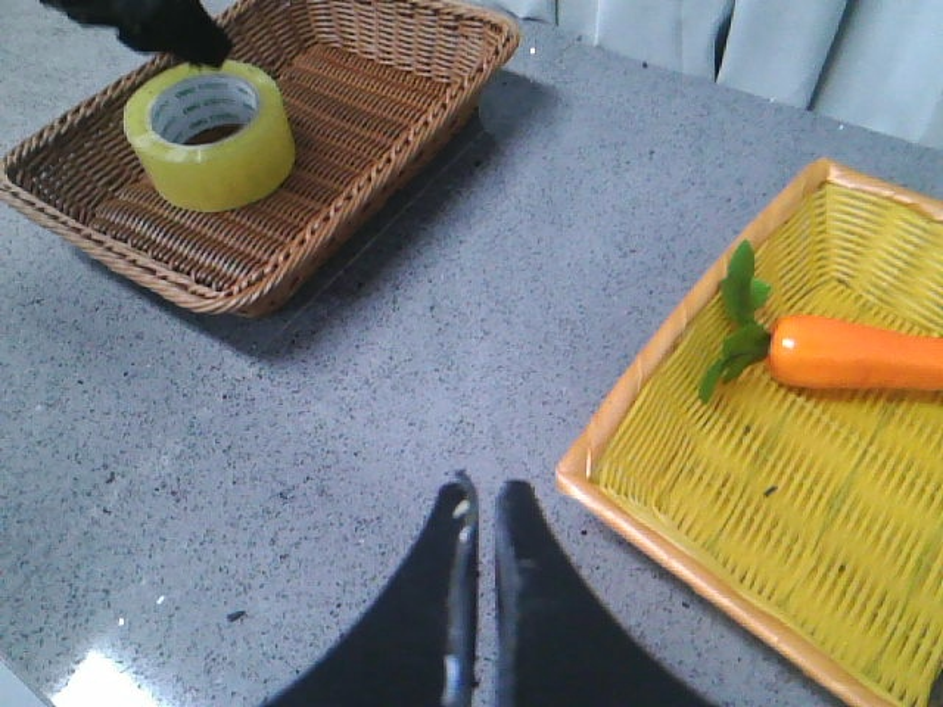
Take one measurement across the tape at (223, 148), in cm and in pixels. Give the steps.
Physical size ≈ 10.6 cm
Opposite edges: (139, 159), (284, 111)
Size in the image = √((284 − 139)² + (159 − 111)²) = 153 px
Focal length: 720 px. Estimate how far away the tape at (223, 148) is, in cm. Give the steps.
Distance from the camera = focal length × physical size ÷ size in the image = 720 × 10.6 ÷ 153 = 49.9 cm
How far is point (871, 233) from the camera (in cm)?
44.7
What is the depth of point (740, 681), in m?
0.338
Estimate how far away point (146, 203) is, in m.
0.540
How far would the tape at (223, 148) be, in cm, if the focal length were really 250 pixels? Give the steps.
Distance from the camera = focal length × physical size ÷ size in the image = 250 × 10.6 ÷ 153 = 17.3 cm
